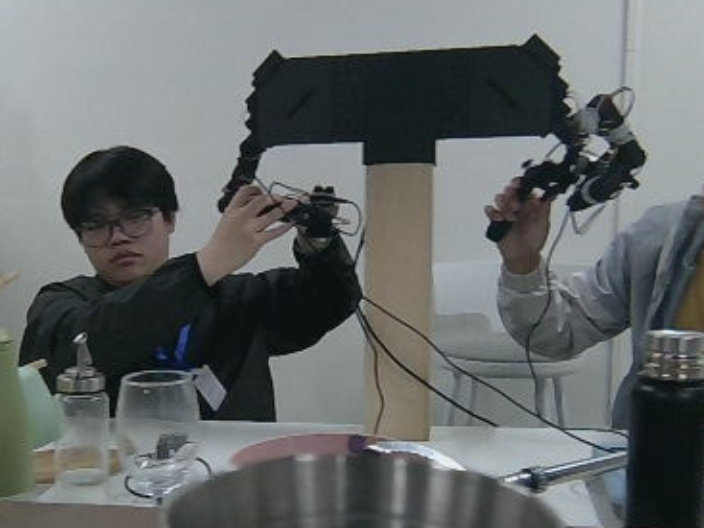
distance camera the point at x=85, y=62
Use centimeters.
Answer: Around 256.0 centimeters.
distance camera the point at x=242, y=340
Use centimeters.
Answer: Around 147.7 centimeters.
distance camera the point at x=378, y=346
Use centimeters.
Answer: Around 126.4 centimeters.
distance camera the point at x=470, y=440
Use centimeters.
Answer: Around 128.1 centimeters.
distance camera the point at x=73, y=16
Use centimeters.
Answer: Around 255.3 centimeters.
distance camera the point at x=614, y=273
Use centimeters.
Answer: Around 159.2 centimeters.
